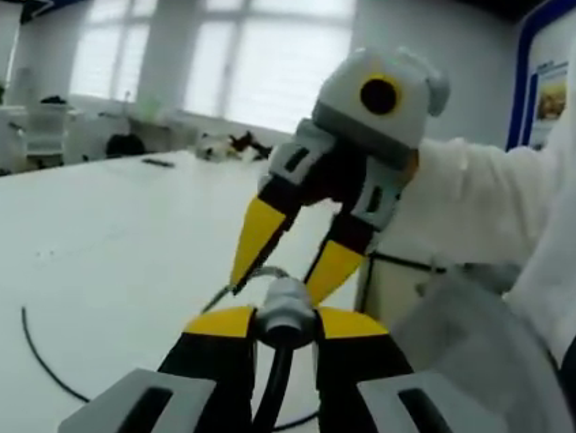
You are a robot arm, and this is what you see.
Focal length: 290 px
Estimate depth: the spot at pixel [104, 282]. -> Approximately 459 millimeters.
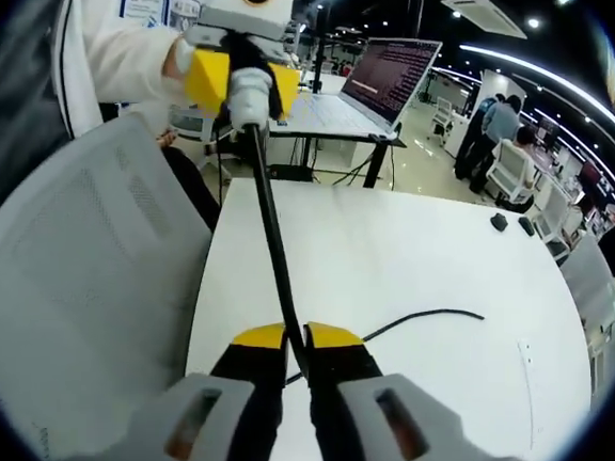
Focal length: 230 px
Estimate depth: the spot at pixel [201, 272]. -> Approximately 313 millimeters.
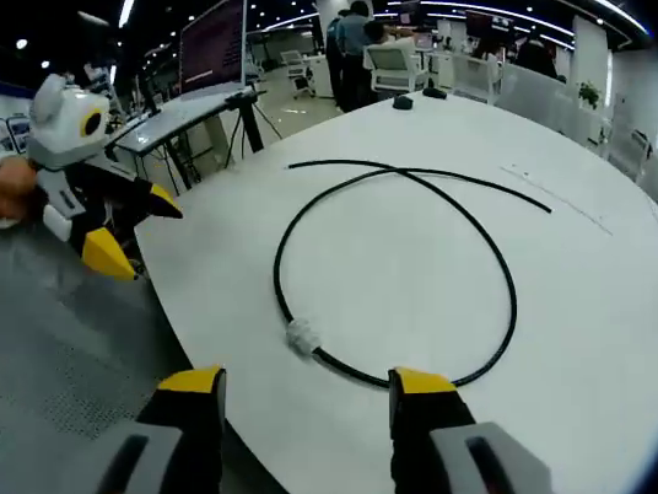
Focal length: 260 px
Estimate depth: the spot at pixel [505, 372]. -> Approximately 156 millimeters.
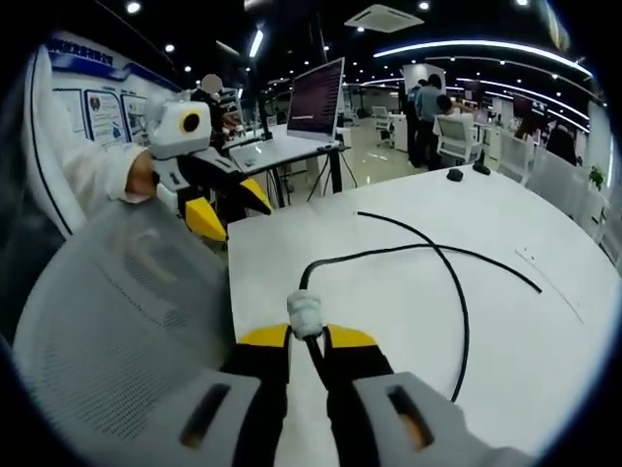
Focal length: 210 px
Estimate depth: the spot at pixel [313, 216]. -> Approximately 514 millimeters.
